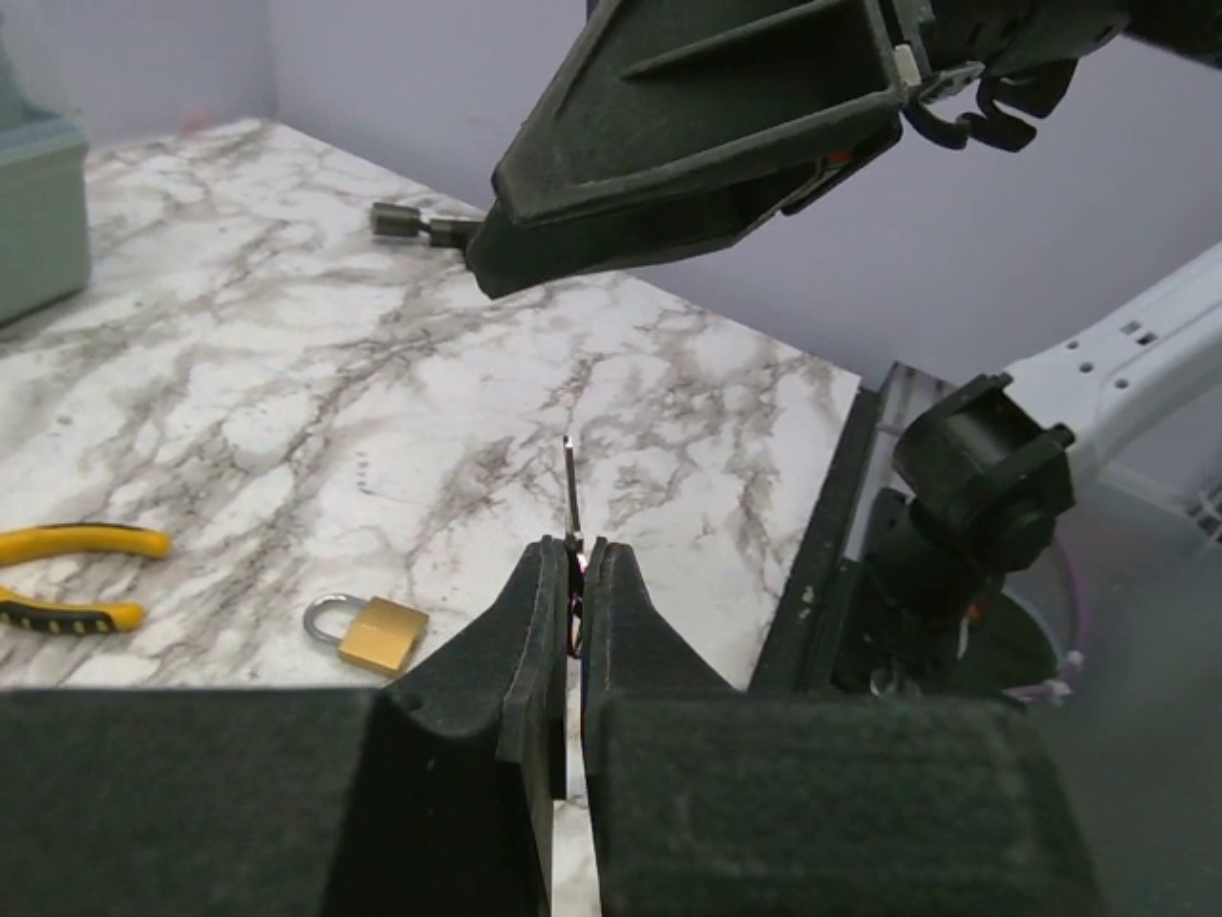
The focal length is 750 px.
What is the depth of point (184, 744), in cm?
3.2
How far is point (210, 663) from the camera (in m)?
0.34
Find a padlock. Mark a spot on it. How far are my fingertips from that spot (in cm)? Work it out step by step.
Where the fingertips would meet: at (583, 563), depth ~ 14.9 cm
Padlock: at (384, 631), depth ~ 36.5 cm
Ahead = object depth - fingertip depth = 36.5 - 14.9 = 21.6 cm
Right of the fingertips ~ -10.7 cm
Down from the fingertips ~ 6.1 cm
Straight-line distance = sqrt(ahead**2 + right**2 + down**2) = sqrt(21.6**2 + (-10.7)**2 + 6.1**2) = 24.9 cm
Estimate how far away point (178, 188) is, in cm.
66.2
